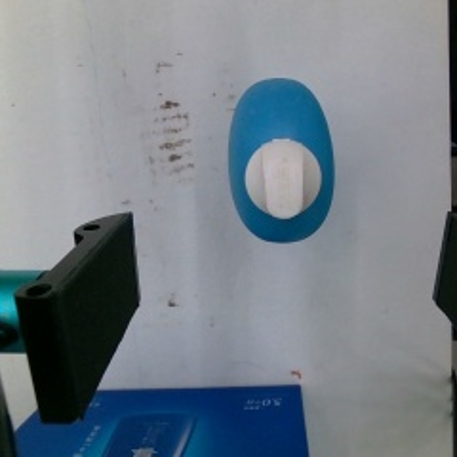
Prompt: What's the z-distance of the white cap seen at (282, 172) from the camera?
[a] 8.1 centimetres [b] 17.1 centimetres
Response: b

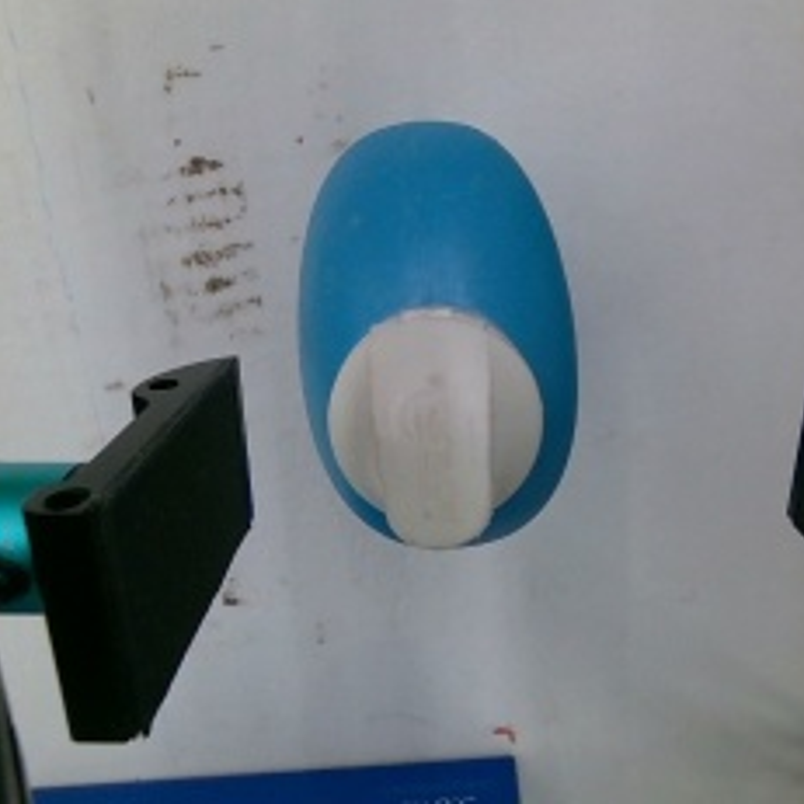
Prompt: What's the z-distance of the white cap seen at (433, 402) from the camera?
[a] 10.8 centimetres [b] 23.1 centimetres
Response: a

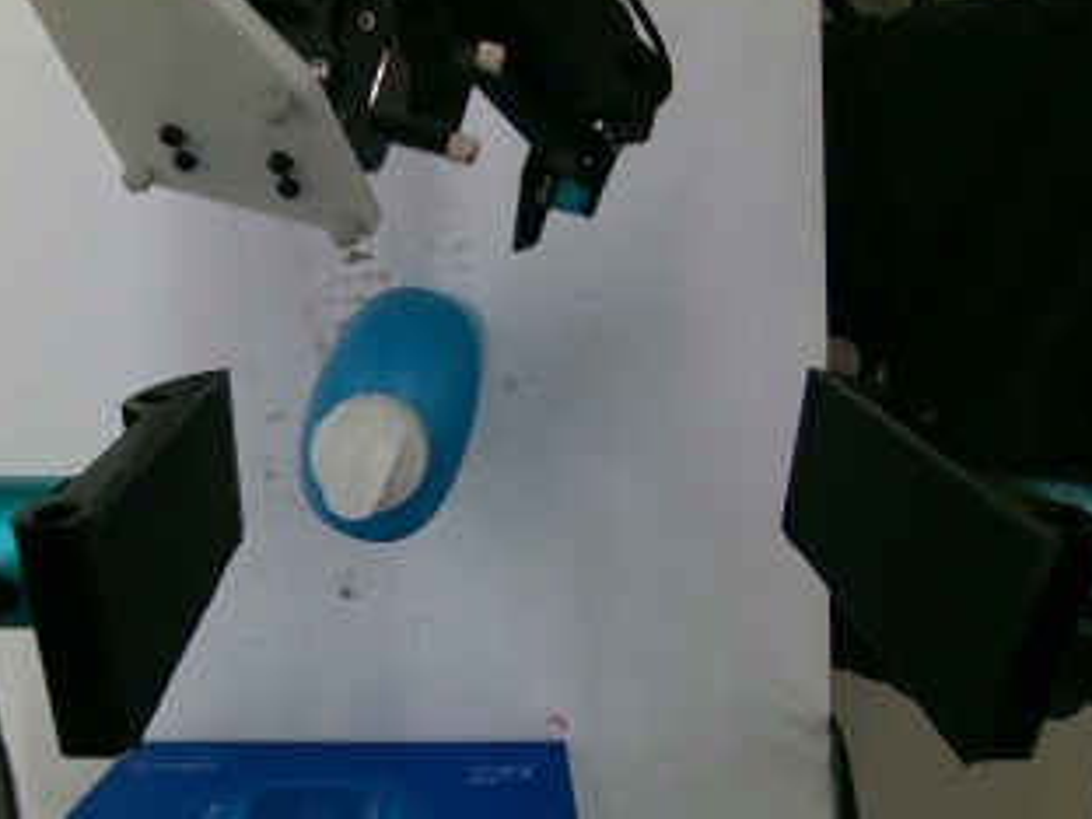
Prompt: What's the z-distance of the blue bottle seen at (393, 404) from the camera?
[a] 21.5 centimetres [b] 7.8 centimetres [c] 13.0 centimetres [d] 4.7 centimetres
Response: a

